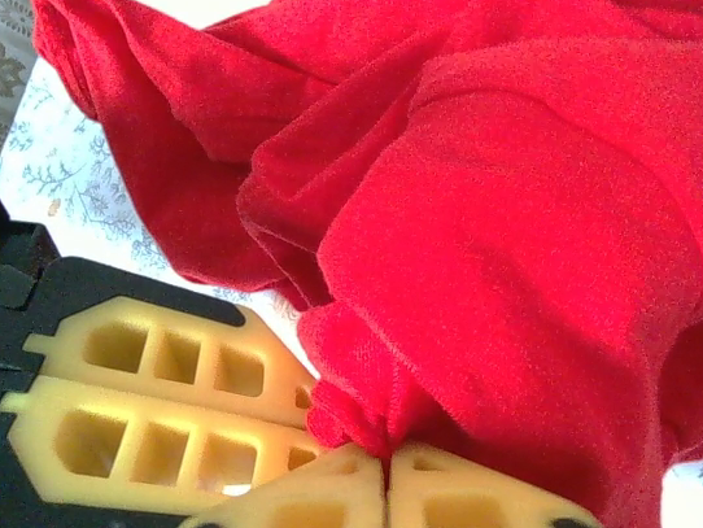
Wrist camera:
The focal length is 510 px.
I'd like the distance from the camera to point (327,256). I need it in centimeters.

9.3cm

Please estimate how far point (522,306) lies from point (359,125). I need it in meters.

0.113m

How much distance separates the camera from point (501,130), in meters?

0.103m

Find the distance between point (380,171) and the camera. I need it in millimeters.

101mm

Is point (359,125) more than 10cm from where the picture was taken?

yep

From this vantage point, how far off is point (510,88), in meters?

0.108m

